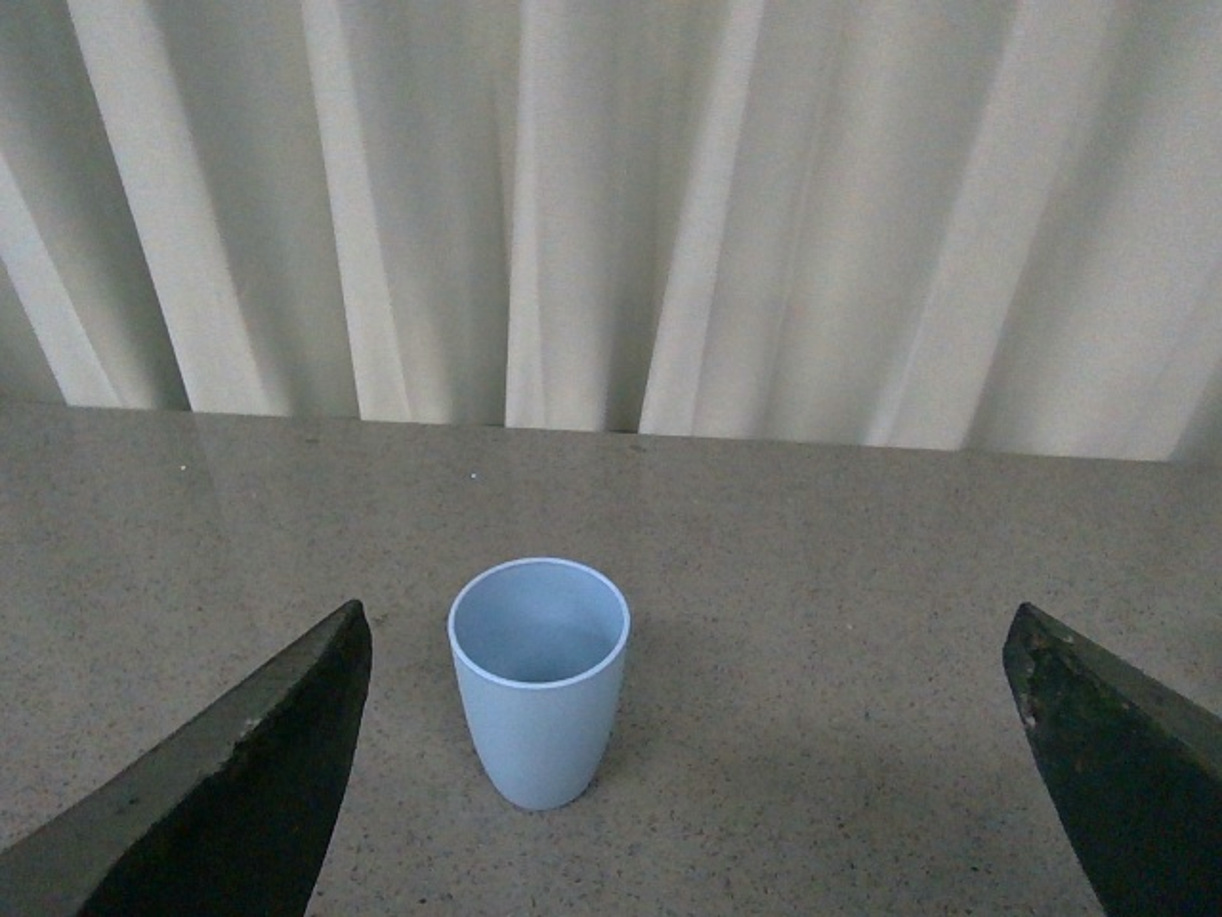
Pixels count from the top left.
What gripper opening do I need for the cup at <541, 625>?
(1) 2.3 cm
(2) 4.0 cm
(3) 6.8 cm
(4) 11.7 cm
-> 3
